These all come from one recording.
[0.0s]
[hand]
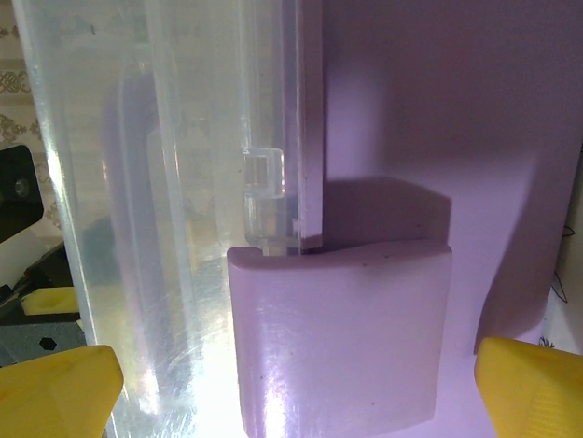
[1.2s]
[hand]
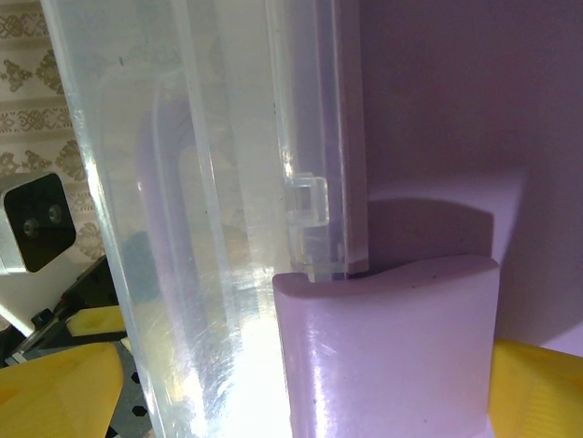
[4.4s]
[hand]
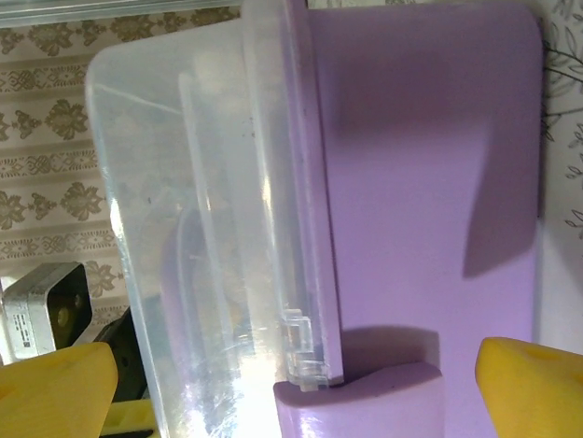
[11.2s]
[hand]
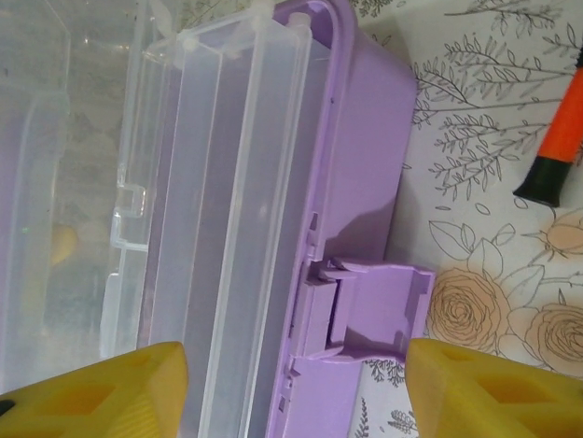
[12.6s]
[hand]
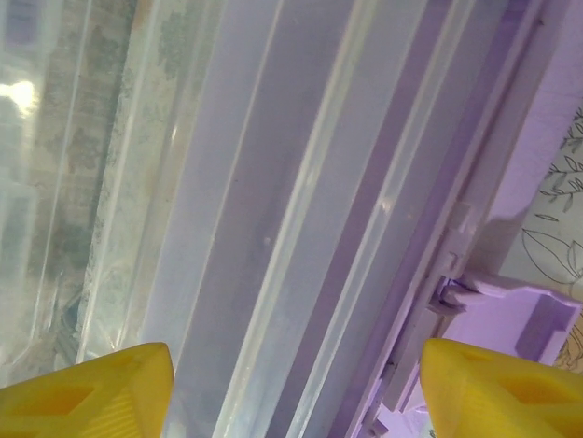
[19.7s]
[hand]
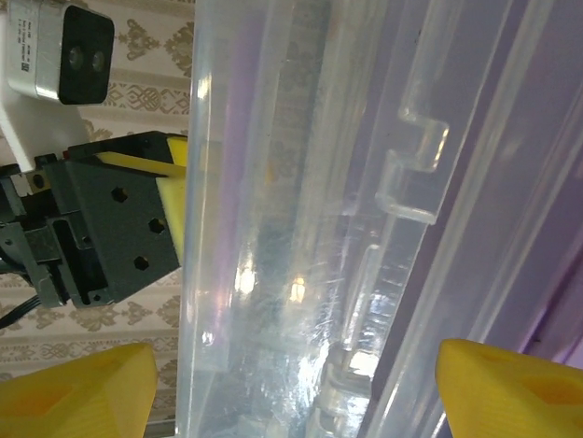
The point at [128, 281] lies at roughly 5.4 inches from the camera.
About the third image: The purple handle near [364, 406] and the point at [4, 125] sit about 29.8 inches from each other.
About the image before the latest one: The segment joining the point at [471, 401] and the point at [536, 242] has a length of 4.1 inches.
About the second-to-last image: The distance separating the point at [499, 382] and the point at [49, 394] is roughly 3.4 inches.
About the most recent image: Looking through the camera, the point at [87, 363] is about 3.1 inches away.
